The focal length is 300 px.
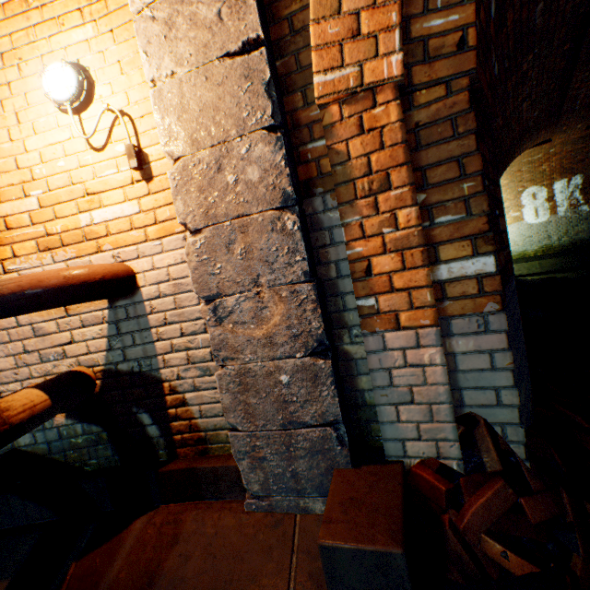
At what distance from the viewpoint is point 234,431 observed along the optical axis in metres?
1.68

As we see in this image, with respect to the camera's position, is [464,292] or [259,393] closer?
[464,292]

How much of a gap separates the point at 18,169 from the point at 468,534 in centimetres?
328

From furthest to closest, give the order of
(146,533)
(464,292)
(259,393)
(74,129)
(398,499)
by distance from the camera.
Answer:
(74,129) → (146,533) → (259,393) → (464,292) → (398,499)

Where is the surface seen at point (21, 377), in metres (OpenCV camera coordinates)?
(-1.89, 0.57, 2.04)

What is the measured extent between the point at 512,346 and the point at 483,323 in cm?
24

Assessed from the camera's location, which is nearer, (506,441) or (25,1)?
(506,441)

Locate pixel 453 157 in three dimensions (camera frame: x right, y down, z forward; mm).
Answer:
(743, -647, 1386)

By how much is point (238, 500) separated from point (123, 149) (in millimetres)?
2294

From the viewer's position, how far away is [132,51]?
1.77m

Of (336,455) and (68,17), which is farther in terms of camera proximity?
(68,17)

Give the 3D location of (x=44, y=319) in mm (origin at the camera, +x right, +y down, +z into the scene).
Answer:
(-1702, 166, 2006)

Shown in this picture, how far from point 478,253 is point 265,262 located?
103 cm

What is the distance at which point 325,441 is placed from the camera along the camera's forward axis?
154 centimetres

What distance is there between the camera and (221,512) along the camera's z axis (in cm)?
175

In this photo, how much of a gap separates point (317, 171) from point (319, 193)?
4.5 inches

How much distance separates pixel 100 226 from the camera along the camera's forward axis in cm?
191

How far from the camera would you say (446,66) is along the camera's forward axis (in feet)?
4.33

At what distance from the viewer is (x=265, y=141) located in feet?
4.73

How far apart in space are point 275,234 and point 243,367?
28.9 inches

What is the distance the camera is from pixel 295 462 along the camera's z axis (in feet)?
5.25

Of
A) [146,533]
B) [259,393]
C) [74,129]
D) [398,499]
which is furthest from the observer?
[74,129]

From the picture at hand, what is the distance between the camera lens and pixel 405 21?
1345 millimetres
